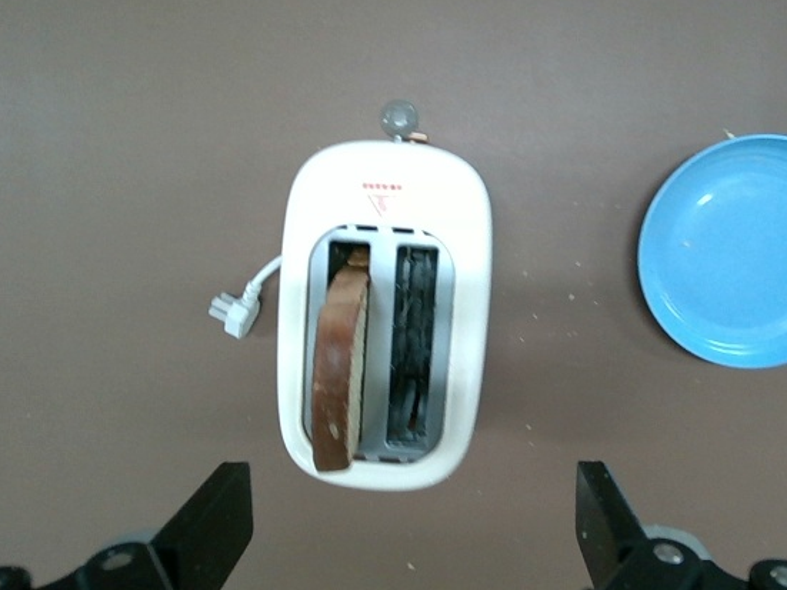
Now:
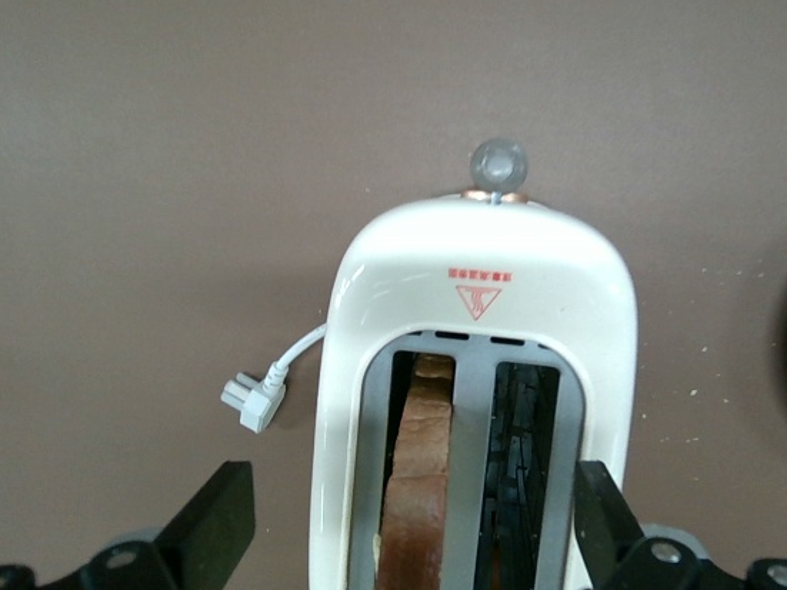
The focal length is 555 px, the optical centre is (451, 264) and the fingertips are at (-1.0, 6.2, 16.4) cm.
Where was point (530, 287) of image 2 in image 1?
[415, 193]
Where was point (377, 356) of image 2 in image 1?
[318, 244]
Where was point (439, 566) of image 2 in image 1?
[351, 345]
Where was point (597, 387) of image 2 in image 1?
[462, 258]
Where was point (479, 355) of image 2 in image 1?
[385, 241]
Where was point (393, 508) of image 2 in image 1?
[324, 315]
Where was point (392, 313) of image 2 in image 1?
[326, 214]
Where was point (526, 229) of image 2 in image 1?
[412, 156]
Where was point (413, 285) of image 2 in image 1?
[339, 194]
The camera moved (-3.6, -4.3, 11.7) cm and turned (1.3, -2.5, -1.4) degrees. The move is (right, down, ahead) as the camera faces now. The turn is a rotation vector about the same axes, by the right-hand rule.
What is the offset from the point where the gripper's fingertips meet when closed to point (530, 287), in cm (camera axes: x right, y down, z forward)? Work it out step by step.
Same point in image 1: (415, 193)
Lens distortion: small
With the camera's turn undone = (415, 193) rotated by (-1.3, 2.5, 1.4) degrees = (441, 205)
Disparity in x = 441 - 530 = -89 px
Pixels from centre = 441 - 451 = -10 px
Depth = (focal length × move right - pixels from centre × move ahead) / disparity = (555 × (-3.6) - (-10) × 11.7) / (-89) = (-1998 - (-117)) / (-89) = -1881 / (-89) = 21.1 cm
Right of the camera = (x - centre x) × depth / focal length = (530 - 451) × 21.1 / 555 = 3.0 cm
Down from the camera = (y - centre y) × depth / focal length = (287 - 264) × 21.1 / 555 = 0.9 cm
From the fingertips = (right, down, depth) - fingertips = (3.0, 0.9, 21.1) - (-1.0, 6.2, 16.4) = (4.0, -5.3, 4.7) cm
Would closing now pinch that exact spot? no
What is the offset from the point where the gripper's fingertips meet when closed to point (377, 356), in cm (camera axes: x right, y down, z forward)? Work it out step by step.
Same point in image 1: (318, 244)
Lens distortion: small
With the camera's turn undone = (318, 244) rotated by (-1.3, 2.5, 1.4) degrees = (344, 254)
Disparity in y = 254 - 356 = -102 px
Pixels from centre = 254 - 264 = -10 px
Depth = (focal length × move down - pixels from centre × move ahead) / disparity = (555 × (-4.3) - (-10) × 11.7) / (-102) = (-2386.5 - (-117)) / (-102) = -2269.5 / (-102) = 22.2 cm
Right of the camera = (x - centre x) × depth / focal length = (377 - 451) × 22.2 / 555 = -3.0 cm
Down from the camera = (y - centre y) × depth / focal length = (356 - 264) × 22.2 / 555 = 3.7 cm
From the fingertips = (right, down, depth) - fingertips = (-3.0, 3.7, 22.2) - (-1.0, 6.2, 16.4) = (-2.0, -2.5, 5.8) cm
Would closing now pinch that exact spot? no
